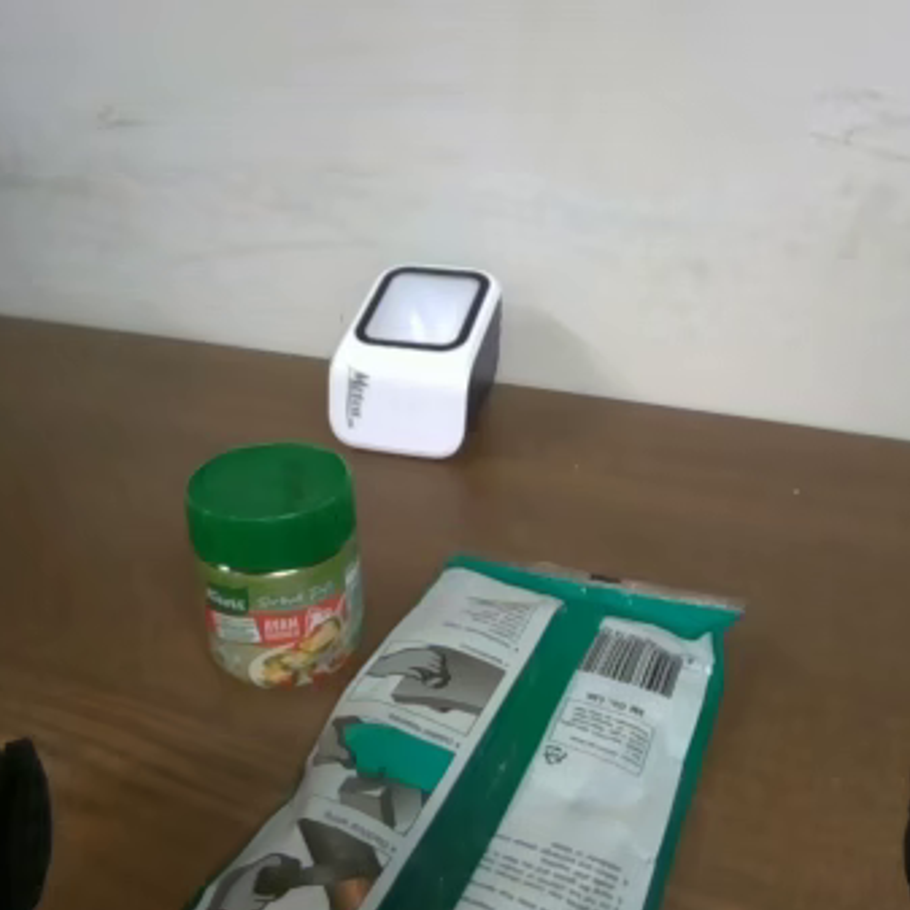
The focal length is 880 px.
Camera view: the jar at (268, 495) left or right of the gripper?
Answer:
left
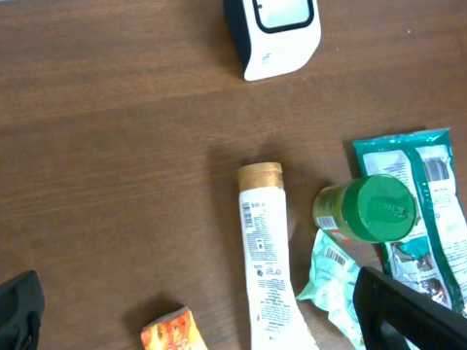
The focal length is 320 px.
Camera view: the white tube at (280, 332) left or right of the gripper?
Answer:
right
